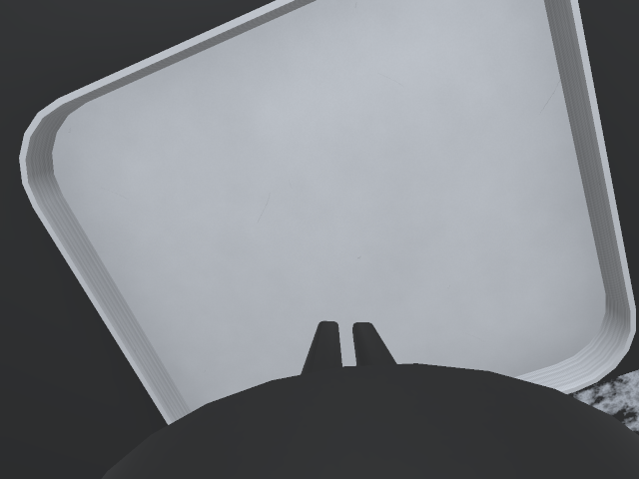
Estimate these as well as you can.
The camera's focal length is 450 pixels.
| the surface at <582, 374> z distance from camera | 10.1 in |
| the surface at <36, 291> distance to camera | 10.4 in |
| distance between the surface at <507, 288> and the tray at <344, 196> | 4.3 in |
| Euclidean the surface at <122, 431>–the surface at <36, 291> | 4.3 in |
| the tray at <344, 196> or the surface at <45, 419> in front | The tray at <344, 196> |
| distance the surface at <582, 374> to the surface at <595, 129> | 5.5 in |
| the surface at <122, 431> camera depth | 11.7 in |
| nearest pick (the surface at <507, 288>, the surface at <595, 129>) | The surface at <595, 129> |
